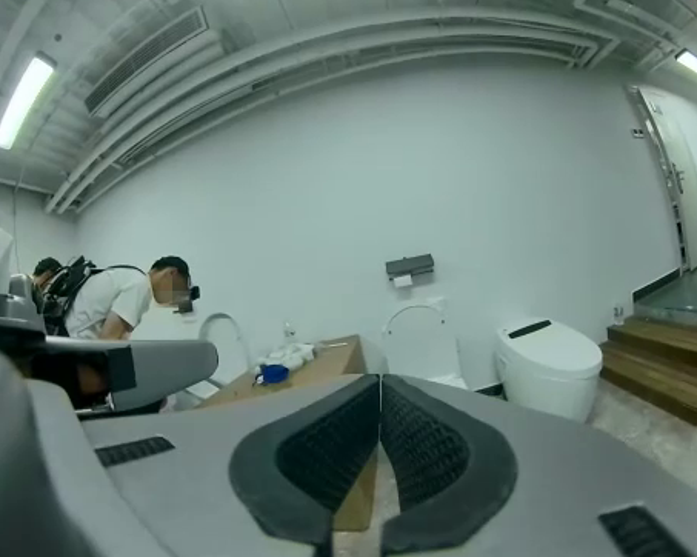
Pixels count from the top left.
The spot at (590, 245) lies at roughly 1.15 m from the camera.
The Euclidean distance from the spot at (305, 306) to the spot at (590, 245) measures 2.10 m.
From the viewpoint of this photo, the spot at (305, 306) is 1.57 m away.
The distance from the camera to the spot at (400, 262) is 1.40 m.
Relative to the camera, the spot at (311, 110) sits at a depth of 1.49 m.
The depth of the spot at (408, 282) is 1.37 m.
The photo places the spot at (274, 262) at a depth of 1.59 m.
